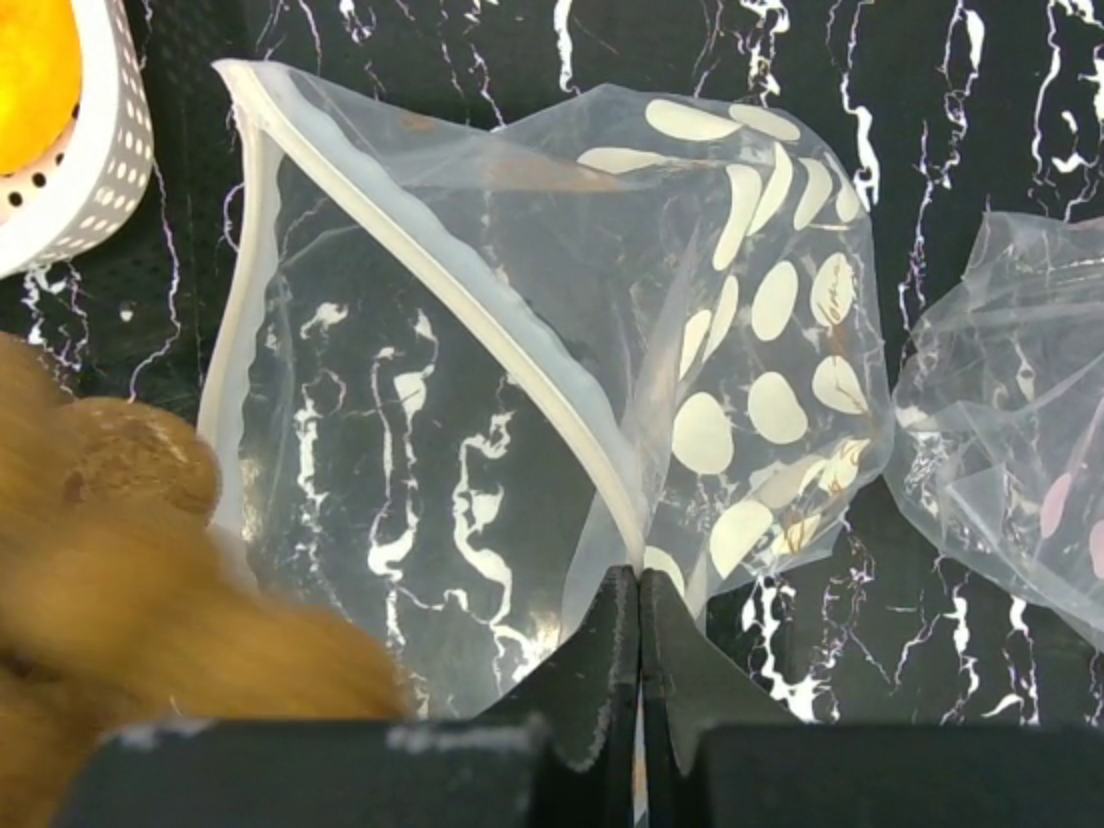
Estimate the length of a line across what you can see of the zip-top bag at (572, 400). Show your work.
Physical size ≈ 31.1 cm
Edge pixels: (209, 380), (888, 418)
Size in the image = √((888 − 209)² + (418 − 380)²) = 680 px
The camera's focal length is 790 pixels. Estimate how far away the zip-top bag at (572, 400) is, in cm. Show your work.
Depth = focal length × physical size ÷ size in the image = 790 × 31.1 ÷ 680 = 36.1 cm
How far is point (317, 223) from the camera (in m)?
0.339
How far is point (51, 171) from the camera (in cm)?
31.0
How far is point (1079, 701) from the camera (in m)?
0.423
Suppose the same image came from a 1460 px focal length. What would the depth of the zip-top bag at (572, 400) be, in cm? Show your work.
Depth = focal length × physical size ÷ size in the image = 1460 × 31.1 ÷ 680 = 66.8 cm
